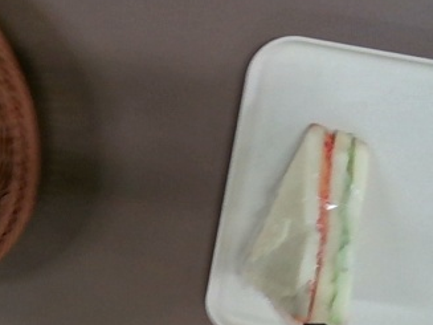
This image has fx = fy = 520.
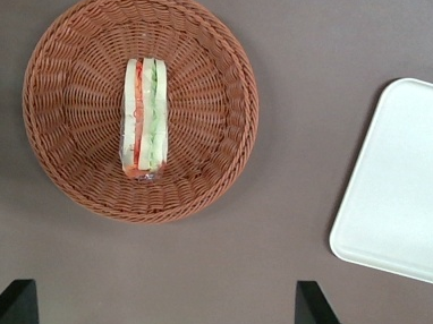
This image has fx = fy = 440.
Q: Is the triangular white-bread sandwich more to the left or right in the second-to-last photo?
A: right
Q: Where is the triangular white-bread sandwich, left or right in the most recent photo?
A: left
